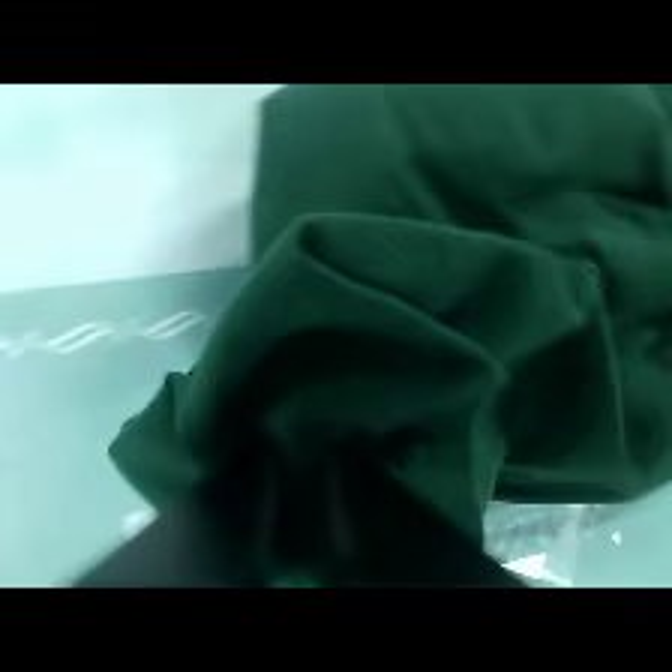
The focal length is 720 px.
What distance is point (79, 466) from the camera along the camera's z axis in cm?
25.6

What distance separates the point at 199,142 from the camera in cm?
26.5

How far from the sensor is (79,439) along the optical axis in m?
0.26

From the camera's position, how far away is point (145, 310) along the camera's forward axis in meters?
0.26

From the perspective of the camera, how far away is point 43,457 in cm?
25.1

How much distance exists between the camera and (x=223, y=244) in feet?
0.89

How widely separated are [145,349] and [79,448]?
1.65 inches

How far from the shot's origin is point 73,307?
251 millimetres

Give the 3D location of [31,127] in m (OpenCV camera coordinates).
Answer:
(-0.095, -0.074, 0.242)

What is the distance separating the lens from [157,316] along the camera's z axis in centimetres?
26.4

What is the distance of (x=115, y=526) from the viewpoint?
26.3 cm

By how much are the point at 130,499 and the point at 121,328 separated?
6.3 cm

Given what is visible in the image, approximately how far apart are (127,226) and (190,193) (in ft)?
0.09

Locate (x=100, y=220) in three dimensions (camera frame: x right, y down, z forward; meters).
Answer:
(-0.075, -0.045, 0.253)

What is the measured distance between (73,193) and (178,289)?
0.161 feet

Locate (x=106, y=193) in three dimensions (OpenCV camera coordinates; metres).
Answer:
(-0.073, -0.054, 0.253)

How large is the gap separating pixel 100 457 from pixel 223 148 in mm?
122
